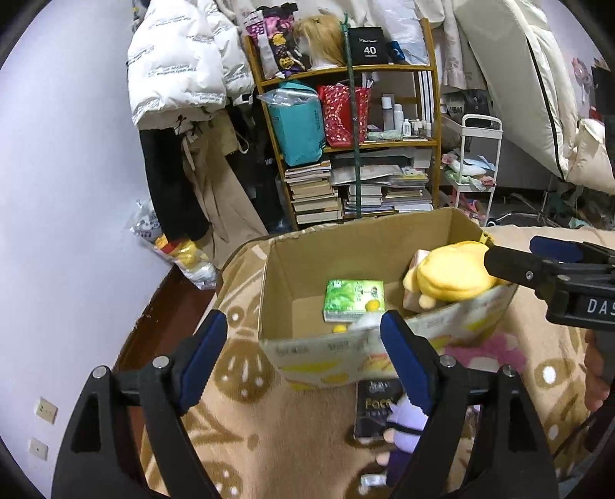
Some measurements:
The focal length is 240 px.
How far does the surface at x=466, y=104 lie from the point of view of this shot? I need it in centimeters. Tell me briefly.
It's about 57.2 centimeters away.
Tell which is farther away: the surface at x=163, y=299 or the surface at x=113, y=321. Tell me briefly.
The surface at x=163, y=299, by depth.
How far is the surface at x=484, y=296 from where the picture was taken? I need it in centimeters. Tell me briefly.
About 14.8 centimeters.
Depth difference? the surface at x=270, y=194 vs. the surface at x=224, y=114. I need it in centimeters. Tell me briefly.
About 25.0 centimeters.
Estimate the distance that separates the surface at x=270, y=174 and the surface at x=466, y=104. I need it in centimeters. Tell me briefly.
Looks like 86.0 centimeters.
